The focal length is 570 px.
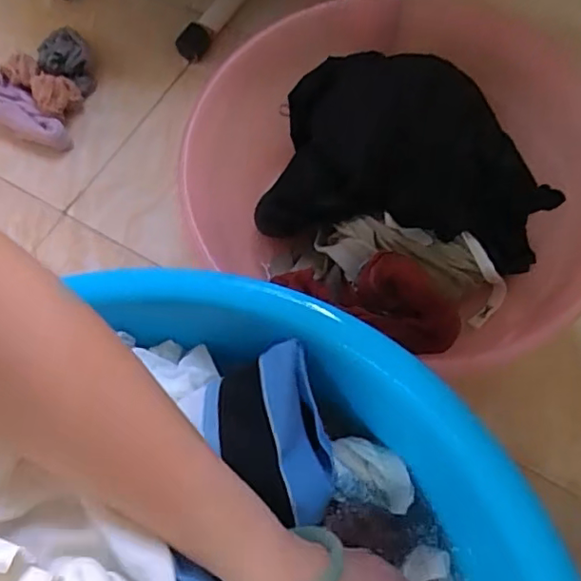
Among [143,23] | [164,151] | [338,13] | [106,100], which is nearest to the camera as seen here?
[338,13]

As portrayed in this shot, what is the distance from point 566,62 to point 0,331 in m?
0.54

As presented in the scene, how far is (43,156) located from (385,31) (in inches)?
14.95

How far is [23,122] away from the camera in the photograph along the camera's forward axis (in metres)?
0.61

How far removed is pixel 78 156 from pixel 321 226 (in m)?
0.29

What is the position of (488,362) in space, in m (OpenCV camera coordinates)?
(0.135, 0.049, 0.389)

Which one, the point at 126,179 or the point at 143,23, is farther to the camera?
the point at 143,23

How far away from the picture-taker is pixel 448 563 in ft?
1.23

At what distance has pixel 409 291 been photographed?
445 mm

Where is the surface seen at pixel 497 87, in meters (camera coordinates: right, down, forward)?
(0.213, -0.209, 0.588)

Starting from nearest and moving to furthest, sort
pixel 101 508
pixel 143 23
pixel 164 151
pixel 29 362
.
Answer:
pixel 29 362 < pixel 101 508 < pixel 164 151 < pixel 143 23

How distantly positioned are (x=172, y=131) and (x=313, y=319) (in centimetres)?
33.4

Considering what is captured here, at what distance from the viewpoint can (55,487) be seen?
31.3 cm

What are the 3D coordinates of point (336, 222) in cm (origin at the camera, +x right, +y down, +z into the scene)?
(4.1, -6.0, 51.1)

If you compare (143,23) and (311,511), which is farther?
(143,23)

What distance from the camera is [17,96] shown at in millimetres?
609

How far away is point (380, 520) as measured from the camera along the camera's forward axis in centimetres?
38.6

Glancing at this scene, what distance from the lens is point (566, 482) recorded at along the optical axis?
1.557 ft

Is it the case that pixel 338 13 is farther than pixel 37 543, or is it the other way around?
pixel 338 13

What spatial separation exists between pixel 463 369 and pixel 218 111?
1.083 ft

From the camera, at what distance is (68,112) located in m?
0.63

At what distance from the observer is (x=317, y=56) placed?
21.01 inches

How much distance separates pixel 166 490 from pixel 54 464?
5.7 centimetres
